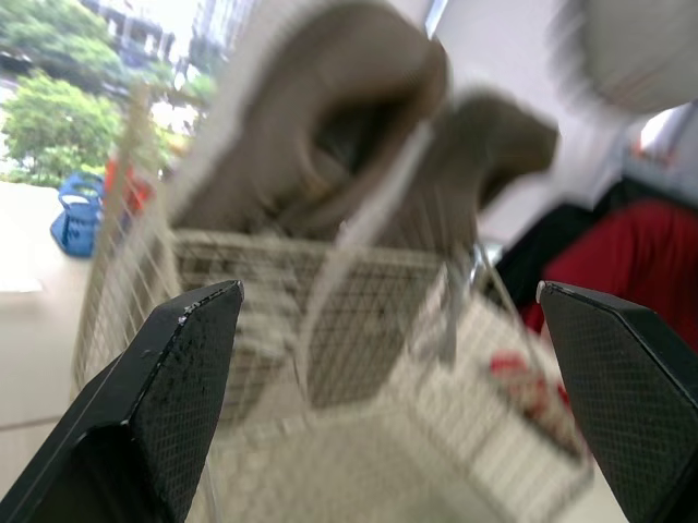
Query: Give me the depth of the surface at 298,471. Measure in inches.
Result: 11.9 in.
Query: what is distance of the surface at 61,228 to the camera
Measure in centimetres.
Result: The depth is 42.0 cm.
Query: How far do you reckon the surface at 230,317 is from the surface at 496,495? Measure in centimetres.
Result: Around 36.8 cm, point to point.
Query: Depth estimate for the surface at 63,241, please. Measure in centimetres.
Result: 41.7 cm, roughly.
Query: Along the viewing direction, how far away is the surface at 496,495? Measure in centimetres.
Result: Maybe 37.0 cm.
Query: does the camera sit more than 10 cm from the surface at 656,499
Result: No.
